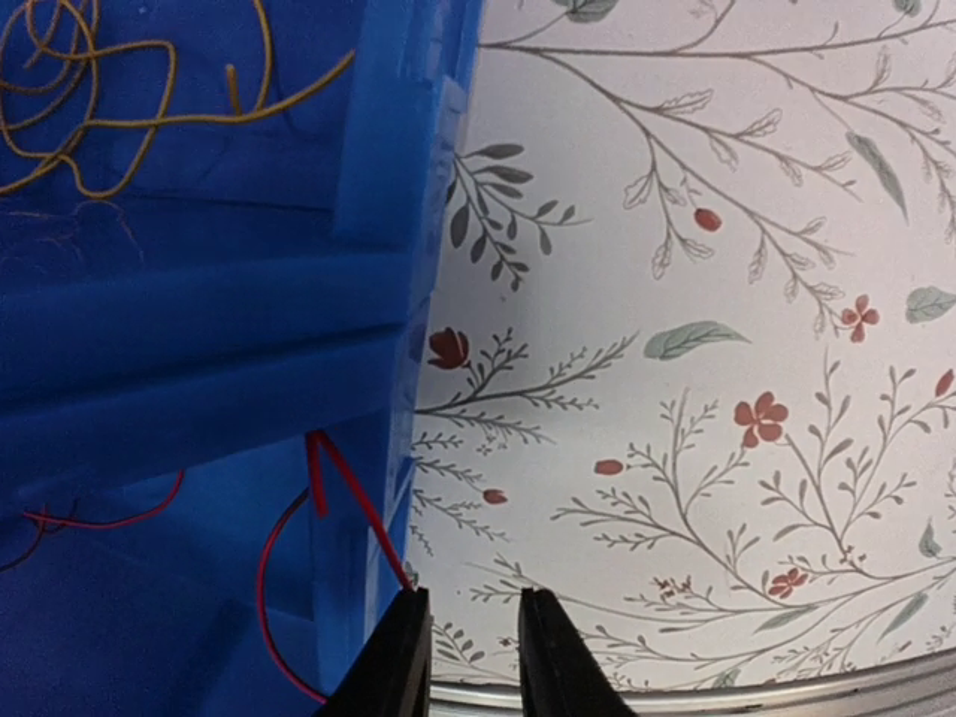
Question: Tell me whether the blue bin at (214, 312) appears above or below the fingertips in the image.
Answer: above

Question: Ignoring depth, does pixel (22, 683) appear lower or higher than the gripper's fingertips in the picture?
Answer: lower

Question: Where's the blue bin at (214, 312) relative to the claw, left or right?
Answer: left

